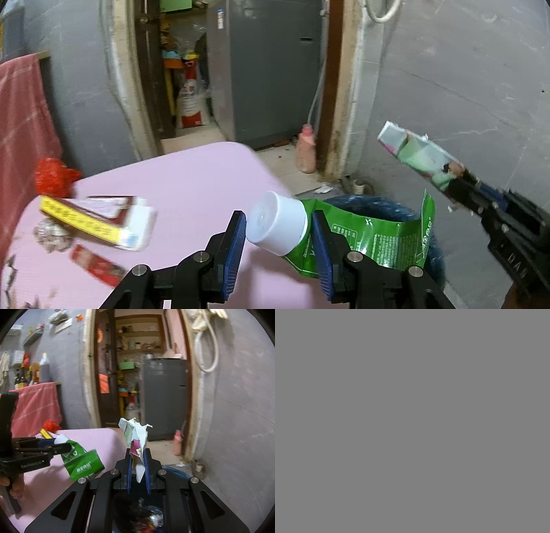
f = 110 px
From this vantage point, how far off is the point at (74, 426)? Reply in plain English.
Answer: Around 69.8 centimetres.
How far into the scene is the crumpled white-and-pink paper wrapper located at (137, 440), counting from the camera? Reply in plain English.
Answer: Its depth is about 12.8 centimetres.
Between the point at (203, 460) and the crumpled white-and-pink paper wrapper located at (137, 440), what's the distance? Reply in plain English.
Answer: Just about 83.6 centimetres.
